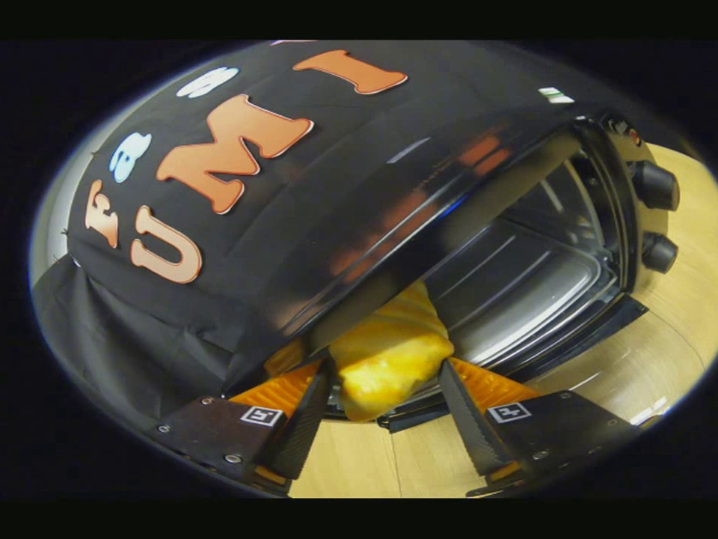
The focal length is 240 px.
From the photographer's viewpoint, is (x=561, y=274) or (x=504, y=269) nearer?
(x=561, y=274)

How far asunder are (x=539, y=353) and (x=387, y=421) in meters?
0.179

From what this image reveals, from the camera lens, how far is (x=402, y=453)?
0.668ft

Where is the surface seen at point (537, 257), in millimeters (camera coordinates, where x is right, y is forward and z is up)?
(153, 171, 13)

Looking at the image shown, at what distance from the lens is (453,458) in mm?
155

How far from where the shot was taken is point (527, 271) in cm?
17.3

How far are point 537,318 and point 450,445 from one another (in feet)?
0.560

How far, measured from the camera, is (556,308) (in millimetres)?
137

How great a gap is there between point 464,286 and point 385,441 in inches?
9.54

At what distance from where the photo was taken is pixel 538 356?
14.3 cm

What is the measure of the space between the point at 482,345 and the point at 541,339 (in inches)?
1.92

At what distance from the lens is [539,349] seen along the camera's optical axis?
0.469 ft

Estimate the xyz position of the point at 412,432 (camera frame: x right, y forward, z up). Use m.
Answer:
(0.056, 0.219, -0.216)

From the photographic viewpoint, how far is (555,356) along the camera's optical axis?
135 mm

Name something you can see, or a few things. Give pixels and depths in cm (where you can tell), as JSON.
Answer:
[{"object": "metal tray", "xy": [528, 291], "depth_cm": 16.2}, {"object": "black toaster oven", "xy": [378, 217]}, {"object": "light wooden table", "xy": [685, 299]}]

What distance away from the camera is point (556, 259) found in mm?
152
